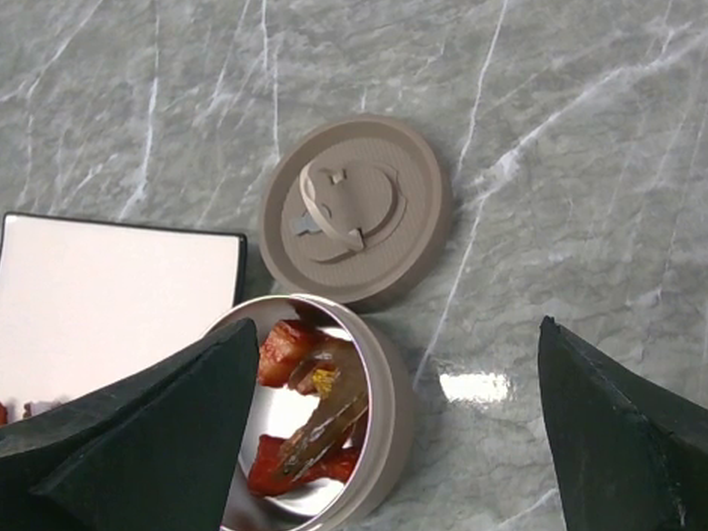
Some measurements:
Prompt: What is the depth gap between the gripper fingertips and the round tin near (389, 424), along the approach direction only?
1) 64 mm 2) 127 mm 3) 32 mm 4) 16 mm
Response: 3

Prompt: Need the left-right offset of the round tin near (389, 424) wrt the fingertips.
Response: left: 6 mm

